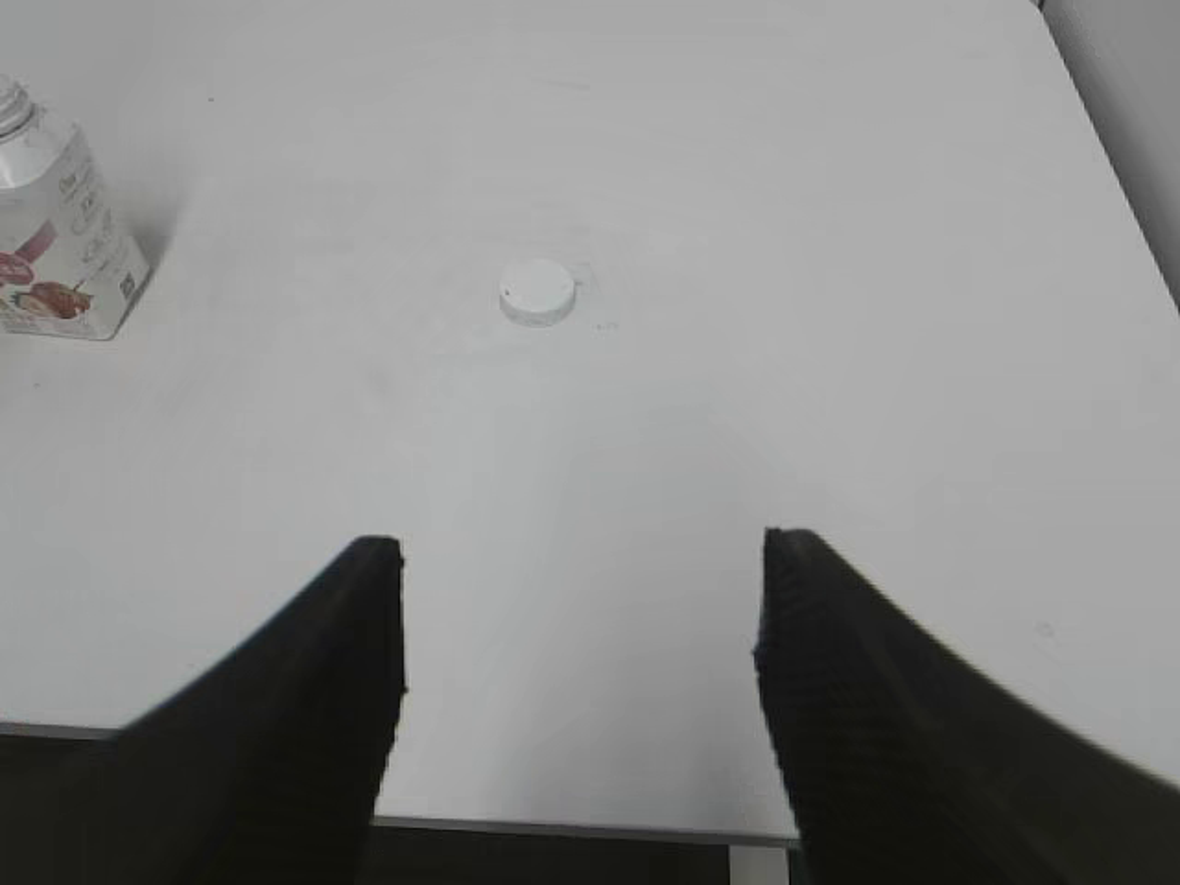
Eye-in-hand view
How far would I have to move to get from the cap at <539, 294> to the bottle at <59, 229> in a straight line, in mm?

214 mm.

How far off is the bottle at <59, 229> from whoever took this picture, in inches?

15.6 in.

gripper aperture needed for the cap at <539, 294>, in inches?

1.5 in.

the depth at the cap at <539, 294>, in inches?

18.0 in.

